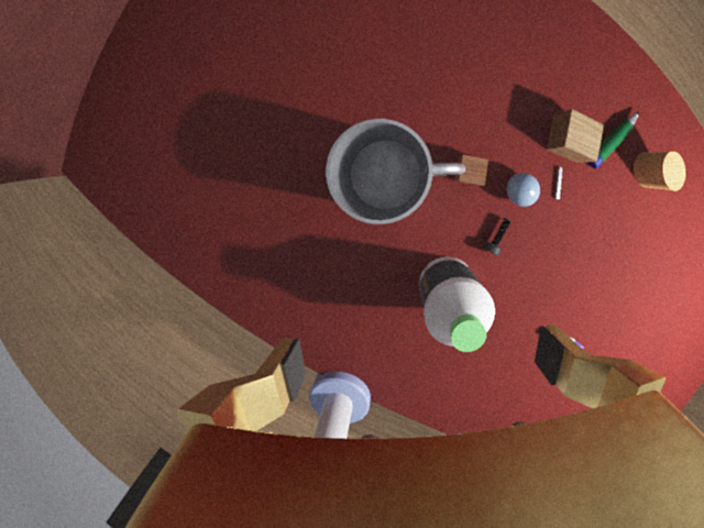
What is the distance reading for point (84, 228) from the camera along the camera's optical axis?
57.21 inches

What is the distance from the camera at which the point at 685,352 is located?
32.7 centimetres

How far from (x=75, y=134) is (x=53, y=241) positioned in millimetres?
2069

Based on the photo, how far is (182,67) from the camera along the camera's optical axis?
0.344m

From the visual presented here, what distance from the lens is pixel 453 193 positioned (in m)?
0.339

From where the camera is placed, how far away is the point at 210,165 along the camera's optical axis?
1.231ft

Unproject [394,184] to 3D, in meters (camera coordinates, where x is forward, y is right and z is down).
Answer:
(0.343, 0.048, -0.092)

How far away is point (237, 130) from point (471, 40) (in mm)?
315

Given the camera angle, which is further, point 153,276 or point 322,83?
point 153,276

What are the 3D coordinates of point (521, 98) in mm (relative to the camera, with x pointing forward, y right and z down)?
(293, 199, -203)

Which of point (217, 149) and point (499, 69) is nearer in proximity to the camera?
point (499, 69)

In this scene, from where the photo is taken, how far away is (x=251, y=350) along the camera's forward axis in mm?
1434

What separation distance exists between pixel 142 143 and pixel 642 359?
91.5cm

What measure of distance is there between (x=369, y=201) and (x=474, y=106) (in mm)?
172

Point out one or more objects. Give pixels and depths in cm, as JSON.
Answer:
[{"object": "bolt", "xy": [497, 238], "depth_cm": 32.9}, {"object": "marker", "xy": [614, 140], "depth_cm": 26.5}, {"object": "block", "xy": [472, 169], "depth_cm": 30.2}, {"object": "ball", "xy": [523, 189], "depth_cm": 28.9}, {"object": "mug", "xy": [382, 171], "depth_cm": 34.2}, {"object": "cube", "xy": [575, 136], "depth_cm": 25.3}]

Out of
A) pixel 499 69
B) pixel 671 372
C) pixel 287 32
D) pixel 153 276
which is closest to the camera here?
pixel 499 69

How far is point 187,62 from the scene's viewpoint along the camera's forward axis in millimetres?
341

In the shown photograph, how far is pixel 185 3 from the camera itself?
0.315 m
